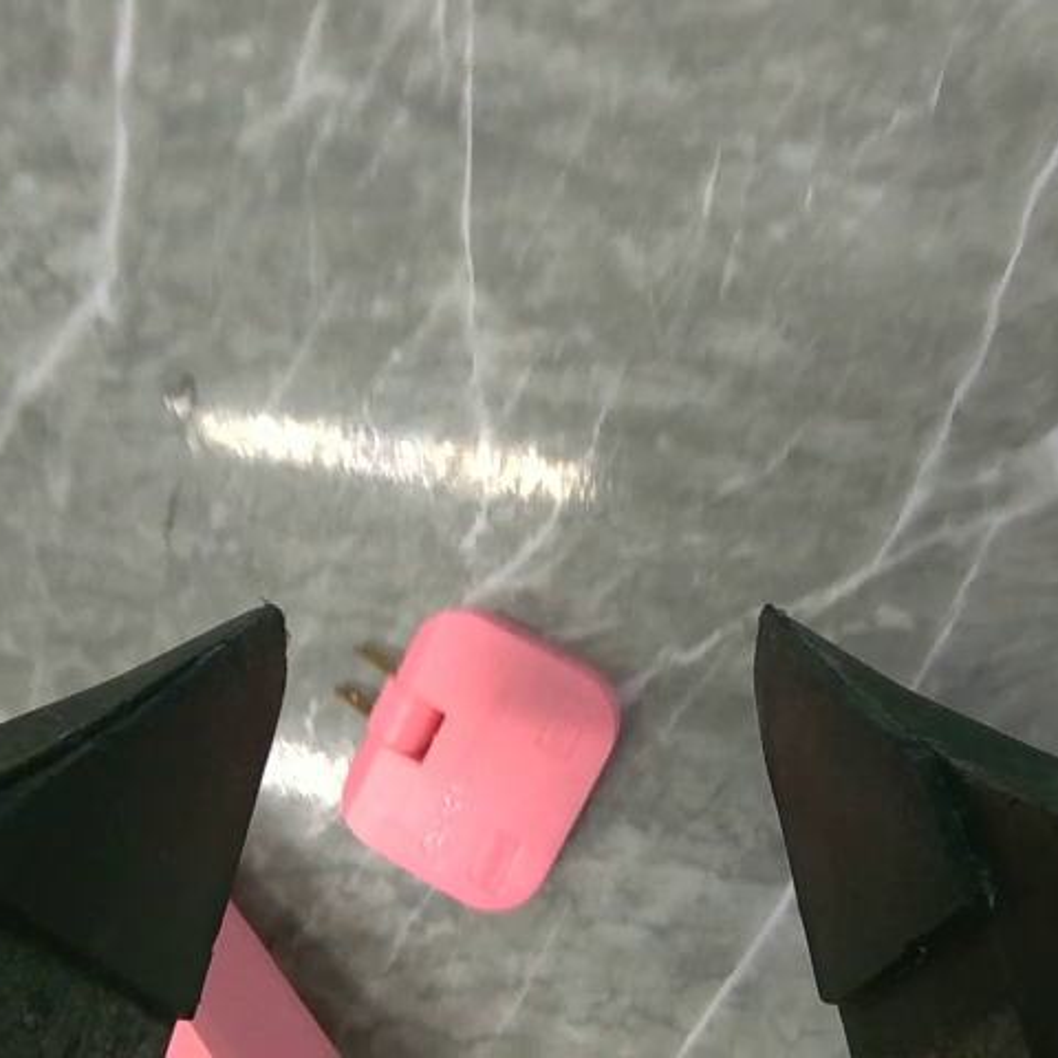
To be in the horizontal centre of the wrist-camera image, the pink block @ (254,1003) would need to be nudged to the right.
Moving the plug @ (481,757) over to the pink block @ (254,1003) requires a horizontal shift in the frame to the left.
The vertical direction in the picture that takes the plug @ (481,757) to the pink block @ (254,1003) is down.
